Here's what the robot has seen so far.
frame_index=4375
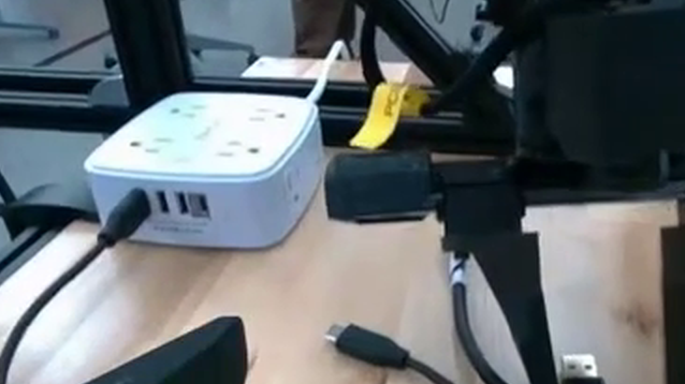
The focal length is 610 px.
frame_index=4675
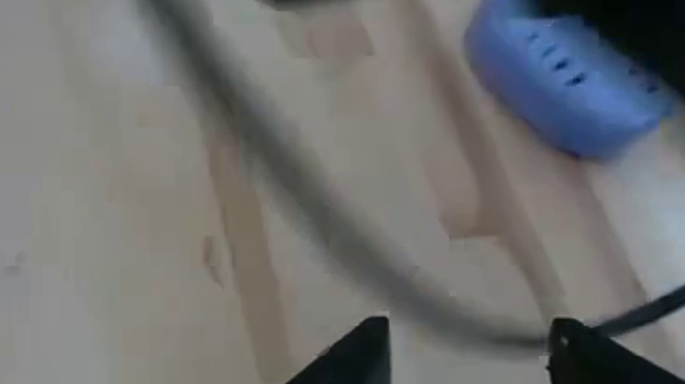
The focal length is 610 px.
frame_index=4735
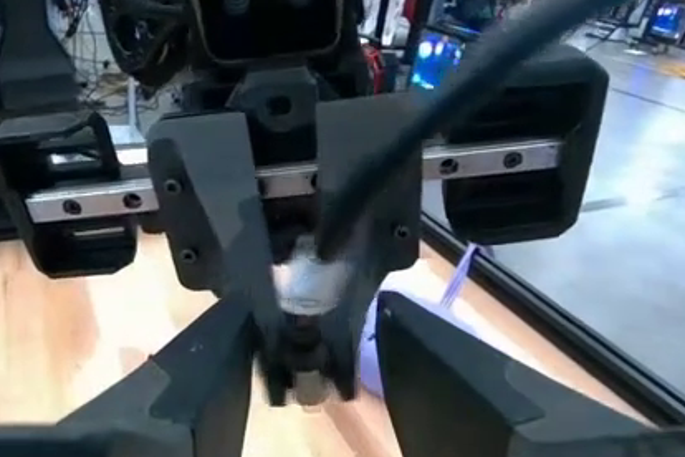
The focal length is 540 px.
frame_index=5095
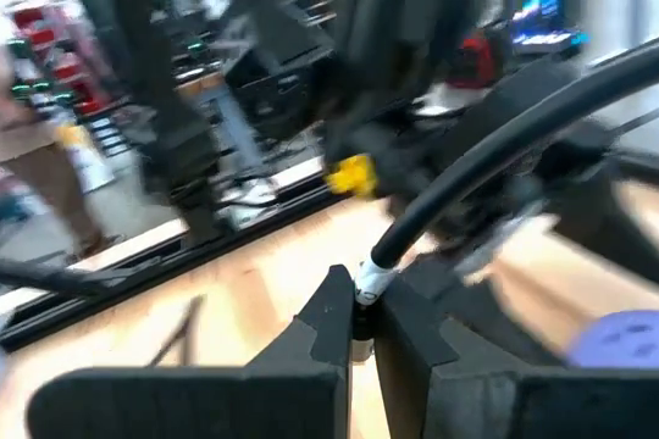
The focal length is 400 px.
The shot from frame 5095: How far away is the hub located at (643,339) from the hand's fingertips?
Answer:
7in
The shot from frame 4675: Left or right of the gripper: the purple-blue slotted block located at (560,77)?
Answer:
Right
